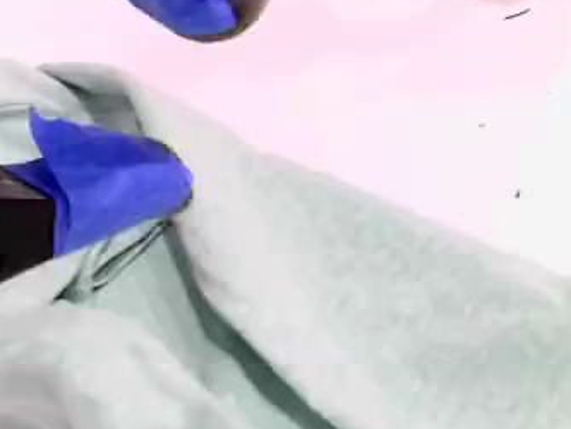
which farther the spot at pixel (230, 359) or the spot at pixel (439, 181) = spot at pixel (439, 181)
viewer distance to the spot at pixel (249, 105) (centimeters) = 27.6
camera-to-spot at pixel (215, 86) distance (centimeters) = 28.9
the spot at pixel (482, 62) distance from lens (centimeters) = 27.4
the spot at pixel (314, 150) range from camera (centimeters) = 25.2
